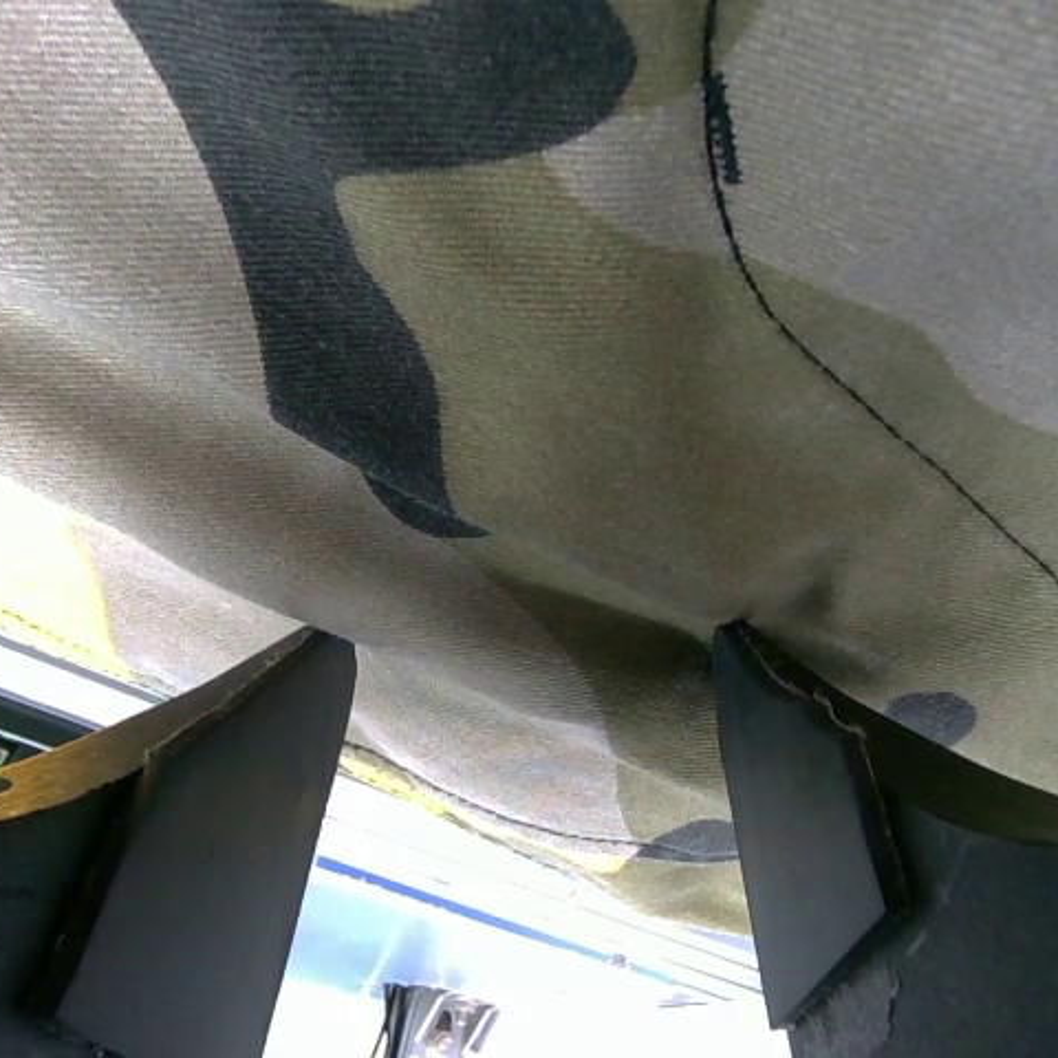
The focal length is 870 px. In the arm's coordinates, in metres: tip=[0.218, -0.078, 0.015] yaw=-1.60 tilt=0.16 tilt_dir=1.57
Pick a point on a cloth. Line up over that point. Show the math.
Cloth: pixel (525, 342)
Going straight down, the gripper lands at: (530, 638)
Offset right in the picture ≈ 0.004 m
Offset up in the picture ≈ 0.070 m
Picture right, in the arm's axes = (cos(yaw), sin(yaw)) = (cos(-1.60), sin(-1.60)) = (-0.029, -1.000)
Picture up, in the arm's axes = (-sin(yaw), cos(yaw)) = (1.000, -0.029)
Move = offset right * picture right + offset up * picture up = 0.004 * (-0.029, -1.000) + 0.070 * (1.000, -0.029) = (0.070, -0.006) m
New position = tip + move = (0.218, -0.078) + (0.070, -0.006) = (0.288, -0.084) m
Distance to move = sqrt(0.070^2 + (-0.006)^2) = 0.070 m
Lined up already (within 0.02 m)? 0.070 >= 0.02, so no
